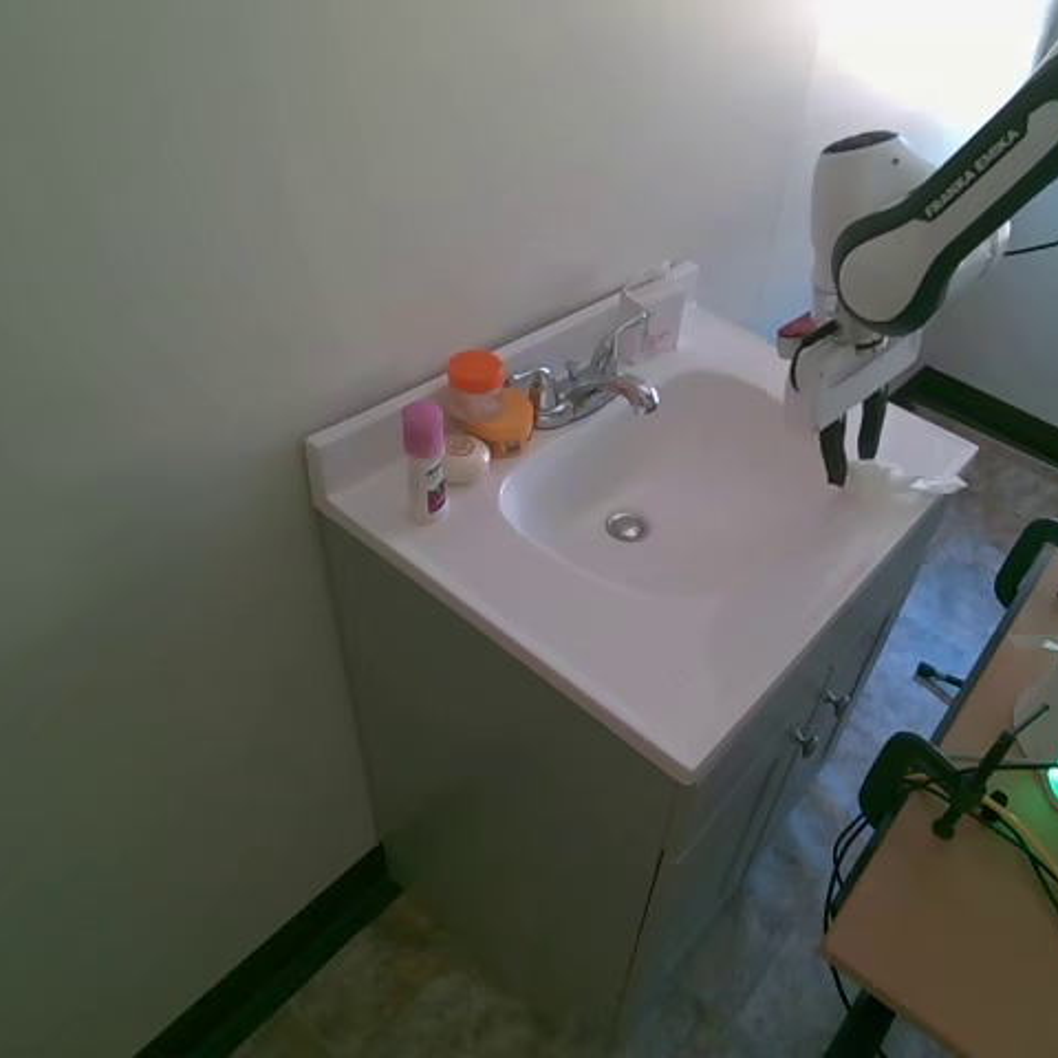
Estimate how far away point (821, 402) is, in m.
0.846
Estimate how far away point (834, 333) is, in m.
0.845
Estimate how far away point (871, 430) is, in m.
0.969
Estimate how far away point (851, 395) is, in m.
0.883
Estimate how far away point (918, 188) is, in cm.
74.7
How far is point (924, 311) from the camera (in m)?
0.694
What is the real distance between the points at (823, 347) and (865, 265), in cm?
15.4
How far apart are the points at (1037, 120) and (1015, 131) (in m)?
0.015
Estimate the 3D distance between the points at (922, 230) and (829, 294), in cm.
17.3
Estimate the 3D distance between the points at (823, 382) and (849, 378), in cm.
4.7
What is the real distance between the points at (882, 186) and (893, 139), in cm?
3.9
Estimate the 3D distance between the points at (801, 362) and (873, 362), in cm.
11.1
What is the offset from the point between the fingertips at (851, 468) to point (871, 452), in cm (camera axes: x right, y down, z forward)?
2.4, -1.8, 0.9
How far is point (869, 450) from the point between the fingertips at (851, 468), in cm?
3.2
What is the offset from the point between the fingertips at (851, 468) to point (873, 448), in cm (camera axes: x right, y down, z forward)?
2.6, -2.3, 0.3
